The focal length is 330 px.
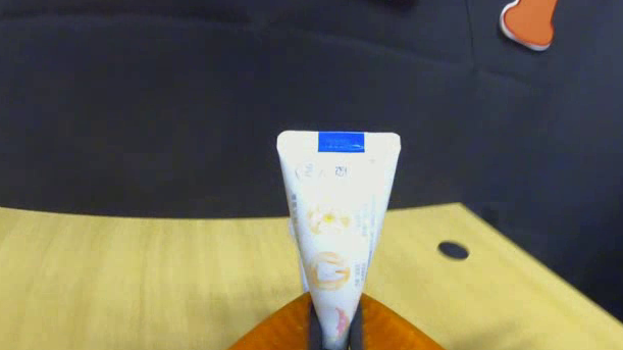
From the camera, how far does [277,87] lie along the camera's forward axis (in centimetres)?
37.6

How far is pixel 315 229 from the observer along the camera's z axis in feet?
0.301

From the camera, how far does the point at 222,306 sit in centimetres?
31.2

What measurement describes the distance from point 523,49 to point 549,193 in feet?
1.078

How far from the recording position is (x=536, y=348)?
0.304 metres

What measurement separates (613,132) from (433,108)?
1.389 feet

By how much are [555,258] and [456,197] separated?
32.2 centimetres

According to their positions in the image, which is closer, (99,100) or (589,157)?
(99,100)

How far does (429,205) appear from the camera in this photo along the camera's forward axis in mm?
587

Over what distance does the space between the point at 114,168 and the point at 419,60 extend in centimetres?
44.5

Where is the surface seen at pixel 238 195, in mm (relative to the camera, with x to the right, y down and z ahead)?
(-106, 34, 461)

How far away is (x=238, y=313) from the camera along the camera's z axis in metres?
0.307

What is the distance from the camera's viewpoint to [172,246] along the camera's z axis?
1.272ft

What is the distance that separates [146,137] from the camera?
367mm

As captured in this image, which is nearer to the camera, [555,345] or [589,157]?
[555,345]

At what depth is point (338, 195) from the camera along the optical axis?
0.277 feet

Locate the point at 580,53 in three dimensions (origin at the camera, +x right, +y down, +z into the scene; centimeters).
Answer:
(53.9, -26.6, 44.4)

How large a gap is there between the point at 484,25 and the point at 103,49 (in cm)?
50.9

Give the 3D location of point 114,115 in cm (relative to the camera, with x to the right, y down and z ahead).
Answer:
(-23.9, -7.5, 33.6)

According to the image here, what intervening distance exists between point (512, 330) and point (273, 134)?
44.8 centimetres

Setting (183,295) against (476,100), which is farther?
(476,100)
